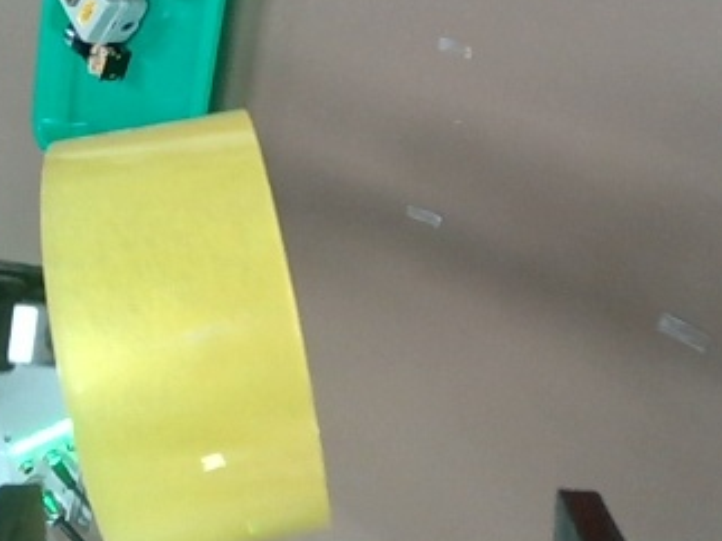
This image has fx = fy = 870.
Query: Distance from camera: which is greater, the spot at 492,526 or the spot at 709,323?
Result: spot at 492,526
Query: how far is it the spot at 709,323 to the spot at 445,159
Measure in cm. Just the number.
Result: 21.4
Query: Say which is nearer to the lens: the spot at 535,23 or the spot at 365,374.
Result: spot at 535,23
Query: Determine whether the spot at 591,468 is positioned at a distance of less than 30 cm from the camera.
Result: nope
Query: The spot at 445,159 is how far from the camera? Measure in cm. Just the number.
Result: 63.2
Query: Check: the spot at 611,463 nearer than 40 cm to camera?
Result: nope
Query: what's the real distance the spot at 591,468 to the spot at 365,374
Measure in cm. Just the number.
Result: 20.4
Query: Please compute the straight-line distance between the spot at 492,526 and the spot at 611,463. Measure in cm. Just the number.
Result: 12.2
